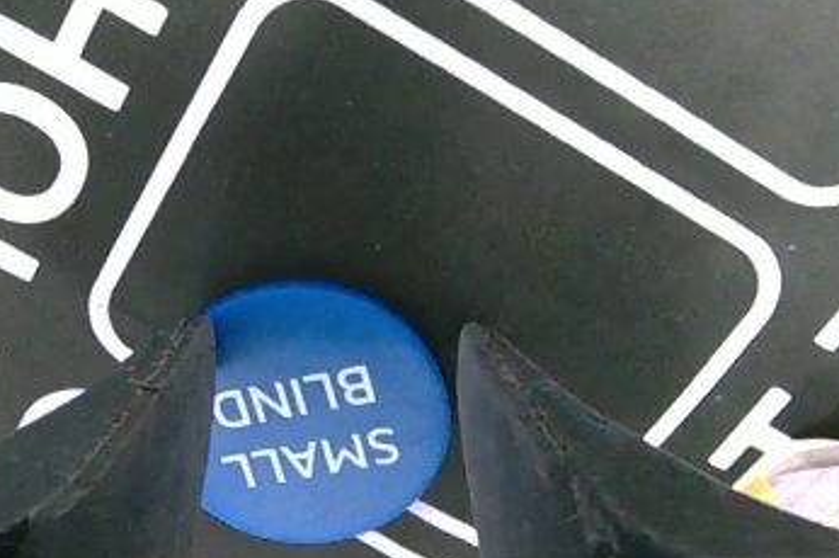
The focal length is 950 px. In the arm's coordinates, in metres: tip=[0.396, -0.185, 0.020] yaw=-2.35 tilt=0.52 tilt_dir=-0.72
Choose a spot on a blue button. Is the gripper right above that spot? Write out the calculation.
Blue button: at (333, 396)
Where the gripper would land: (333, 344)
Offset right in the picture ≈ 0.000 m
Offset up in the picture ≈ -0.008 m
Picture right, in the arm's axes = (cos(yaw), sin(yaw)) = (cos(-2.35), sin(-2.35)) = (-0.703, -0.711)
Picture up, in the arm's axes = (-sin(yaw), cos(yaw)) = (0.711, -0.703)
Move = offset right · picture right + offset up · picture up = 0.000 · (-0.703, -0.711) + (-0.008) · (0.711, -0.703) = (-0.006, 0.006) m
New position = tip + move = (0.396, -0.185) + (-0.006, 0.006) = (0.390, -0.179) m
Distance to move = √((-0.006)² + 0.006²) = 0.008 m
Lined up (within 0.02 m)? 0.008 < 0.02, so yes
